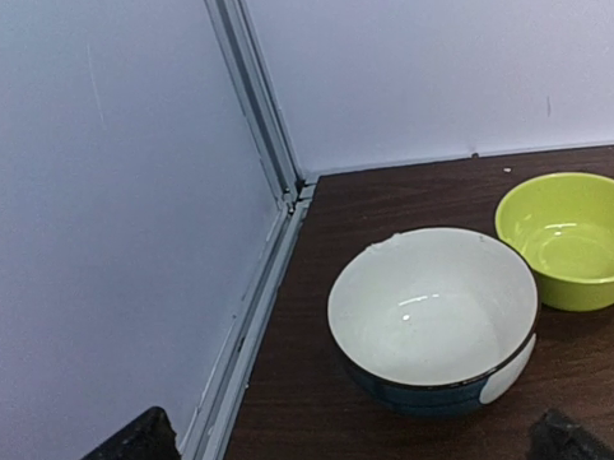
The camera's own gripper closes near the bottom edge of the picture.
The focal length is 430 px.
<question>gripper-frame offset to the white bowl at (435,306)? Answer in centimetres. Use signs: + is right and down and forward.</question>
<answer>+5.2, +7.1, +15.1</answer>
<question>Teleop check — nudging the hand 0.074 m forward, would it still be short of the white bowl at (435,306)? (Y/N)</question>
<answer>Y.</answer>
